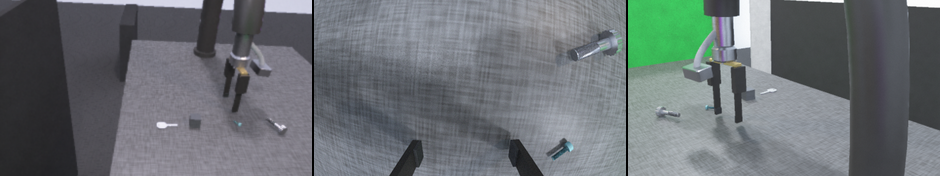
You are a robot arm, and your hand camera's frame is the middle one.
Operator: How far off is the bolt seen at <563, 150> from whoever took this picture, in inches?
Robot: 4.4in
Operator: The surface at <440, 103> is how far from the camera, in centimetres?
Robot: 11.2cm
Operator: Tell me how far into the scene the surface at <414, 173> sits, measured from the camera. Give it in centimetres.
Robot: 12.1cm
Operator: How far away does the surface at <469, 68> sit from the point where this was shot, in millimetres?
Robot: 109mm
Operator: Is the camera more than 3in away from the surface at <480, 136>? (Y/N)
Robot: Y
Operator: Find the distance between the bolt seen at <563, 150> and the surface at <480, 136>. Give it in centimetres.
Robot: 8.0cm
